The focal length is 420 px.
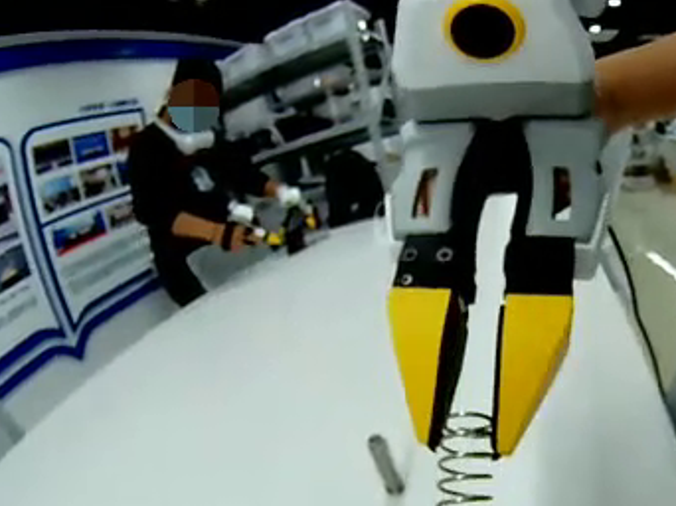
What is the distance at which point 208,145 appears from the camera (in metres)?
1.49

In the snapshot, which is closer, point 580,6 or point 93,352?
point 580,6

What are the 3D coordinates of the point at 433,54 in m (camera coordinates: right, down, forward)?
(0.030, -0.075, 0.141)

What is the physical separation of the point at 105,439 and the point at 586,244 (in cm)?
72.2

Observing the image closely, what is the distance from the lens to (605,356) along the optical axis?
373 millimetres

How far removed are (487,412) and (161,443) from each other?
1.437ft

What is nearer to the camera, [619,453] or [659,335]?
[619,453]

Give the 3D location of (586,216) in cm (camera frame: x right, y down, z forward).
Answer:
(7.9, -1.5, 11.9)

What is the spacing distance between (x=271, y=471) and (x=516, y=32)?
41.1cm

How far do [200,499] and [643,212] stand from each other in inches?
167.84

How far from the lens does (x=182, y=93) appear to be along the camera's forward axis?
4.398ft

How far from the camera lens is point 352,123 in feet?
7.39

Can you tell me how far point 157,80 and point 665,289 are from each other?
3585 mm

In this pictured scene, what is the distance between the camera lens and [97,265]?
2.15m

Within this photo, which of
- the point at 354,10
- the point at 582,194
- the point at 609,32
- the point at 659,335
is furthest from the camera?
the point at 609,32

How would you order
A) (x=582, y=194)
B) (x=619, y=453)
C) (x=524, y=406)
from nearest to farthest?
(x=524, y=406) < (x=582, y=194) < (x=619, y=453)

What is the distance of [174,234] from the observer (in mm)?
1384

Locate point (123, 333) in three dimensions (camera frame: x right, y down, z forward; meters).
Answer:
(-1.297, 0.392, 2.227)

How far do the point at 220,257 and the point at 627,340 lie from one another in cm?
141.0

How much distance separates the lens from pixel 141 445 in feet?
1.70

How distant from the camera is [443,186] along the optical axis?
5.88 inches

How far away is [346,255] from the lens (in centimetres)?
123.9

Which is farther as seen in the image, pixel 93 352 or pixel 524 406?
pixel 93 352
